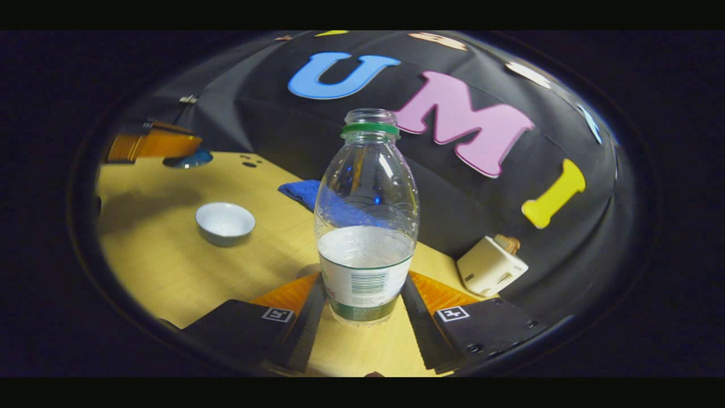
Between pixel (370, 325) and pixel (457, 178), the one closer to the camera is pixel (370, 325).
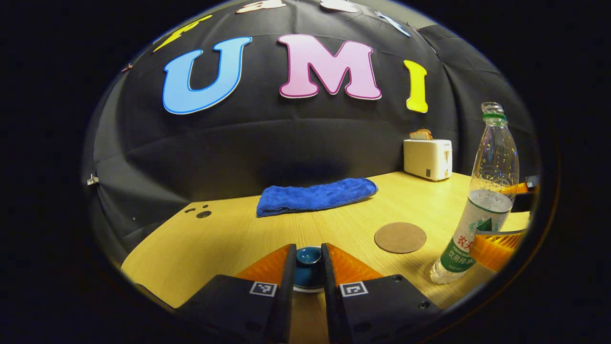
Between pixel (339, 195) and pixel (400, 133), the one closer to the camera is pixel (339, 195).
